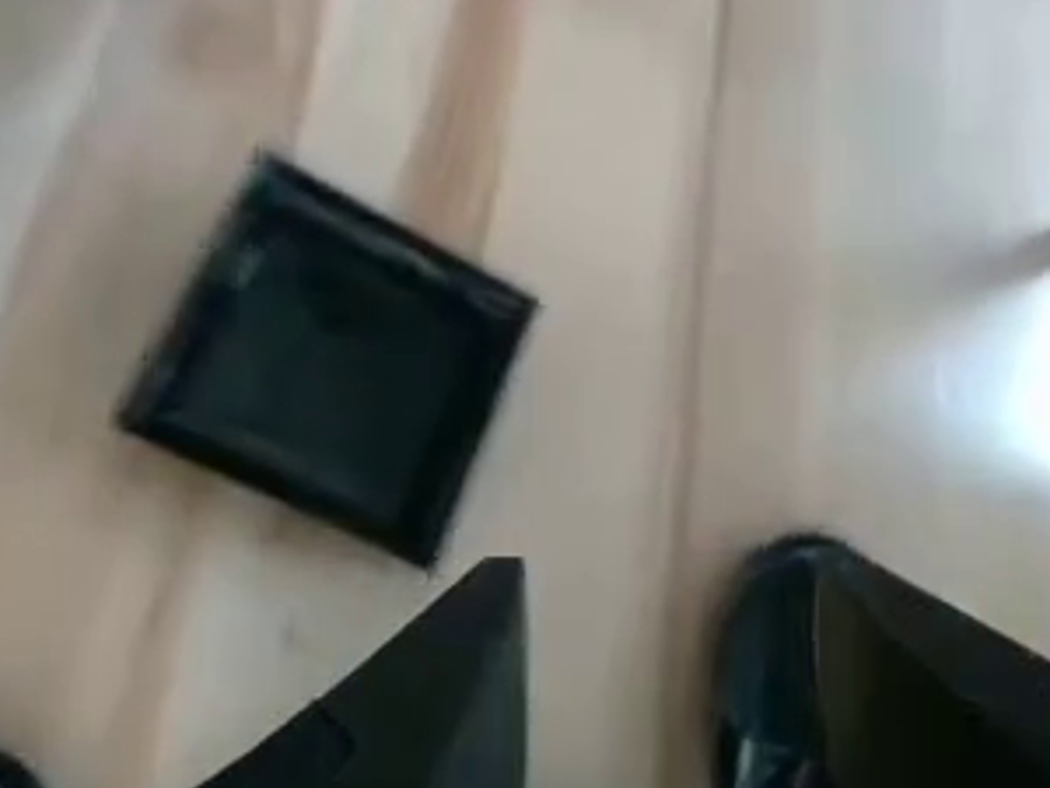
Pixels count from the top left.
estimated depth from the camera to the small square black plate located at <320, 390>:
8 inches
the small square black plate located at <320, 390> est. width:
2 inches
